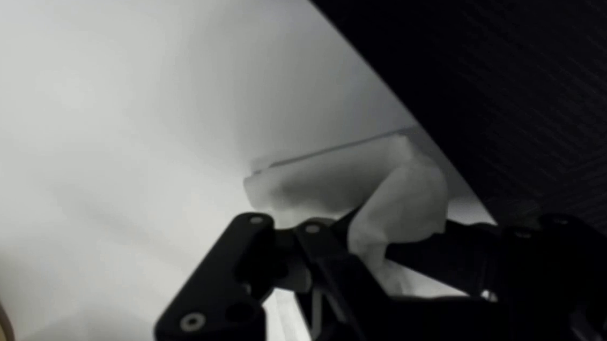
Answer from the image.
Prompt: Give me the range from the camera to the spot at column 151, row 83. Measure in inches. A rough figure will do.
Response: 6

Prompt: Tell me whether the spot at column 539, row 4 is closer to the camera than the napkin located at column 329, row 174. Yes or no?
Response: no

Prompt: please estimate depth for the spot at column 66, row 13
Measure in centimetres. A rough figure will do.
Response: 14

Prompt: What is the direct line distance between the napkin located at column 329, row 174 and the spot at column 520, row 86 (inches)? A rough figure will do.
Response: 31

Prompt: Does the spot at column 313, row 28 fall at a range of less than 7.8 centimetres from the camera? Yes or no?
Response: no

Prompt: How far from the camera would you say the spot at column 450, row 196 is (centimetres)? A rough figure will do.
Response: 16

